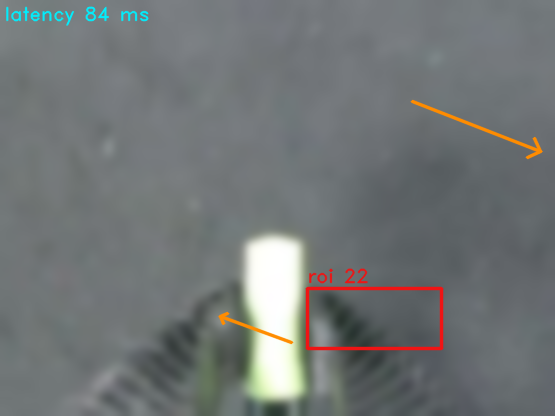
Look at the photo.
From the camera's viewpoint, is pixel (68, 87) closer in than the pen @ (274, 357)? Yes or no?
no
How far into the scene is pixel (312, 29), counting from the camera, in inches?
5.7
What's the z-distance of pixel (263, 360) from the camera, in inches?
4.8
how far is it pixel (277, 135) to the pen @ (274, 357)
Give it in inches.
2.0
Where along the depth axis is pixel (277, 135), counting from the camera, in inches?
5.9
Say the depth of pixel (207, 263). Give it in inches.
6.2
